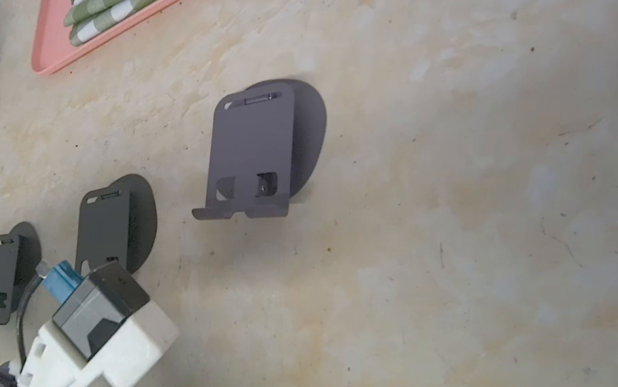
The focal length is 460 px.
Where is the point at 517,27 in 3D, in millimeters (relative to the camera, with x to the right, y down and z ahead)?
(94, -74, 257)

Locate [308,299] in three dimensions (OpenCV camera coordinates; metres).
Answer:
(-0.003, 0.055, 0.261)

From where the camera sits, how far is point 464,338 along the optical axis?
0.750 feet

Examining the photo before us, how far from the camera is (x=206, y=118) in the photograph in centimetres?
33.0

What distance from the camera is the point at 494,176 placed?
242mm

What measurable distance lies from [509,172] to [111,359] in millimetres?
192

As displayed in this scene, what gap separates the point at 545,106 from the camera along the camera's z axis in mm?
243

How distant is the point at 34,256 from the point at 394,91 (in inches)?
13.01

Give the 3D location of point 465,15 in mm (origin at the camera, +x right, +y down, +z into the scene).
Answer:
(75, -86, 270)

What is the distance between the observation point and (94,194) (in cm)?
33.8

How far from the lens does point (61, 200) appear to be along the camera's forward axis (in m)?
0.38

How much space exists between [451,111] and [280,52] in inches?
4.63

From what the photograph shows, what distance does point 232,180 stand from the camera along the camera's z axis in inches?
11.40

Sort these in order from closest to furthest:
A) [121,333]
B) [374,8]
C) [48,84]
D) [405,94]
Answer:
1. [121,333]
2. [405,94]
3. [374,8]
4. [48,84]

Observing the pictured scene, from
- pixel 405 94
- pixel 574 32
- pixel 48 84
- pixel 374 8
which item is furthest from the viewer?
pixel 48 84

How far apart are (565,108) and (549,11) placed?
4.7 centimetres

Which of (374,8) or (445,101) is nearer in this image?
(445,101)

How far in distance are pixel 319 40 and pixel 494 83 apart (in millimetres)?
104

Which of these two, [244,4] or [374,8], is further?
[244,4]

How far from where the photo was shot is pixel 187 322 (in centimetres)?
29.0

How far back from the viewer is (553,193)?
0.760ft

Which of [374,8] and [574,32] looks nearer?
[574,32]

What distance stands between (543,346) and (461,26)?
148 millimetres
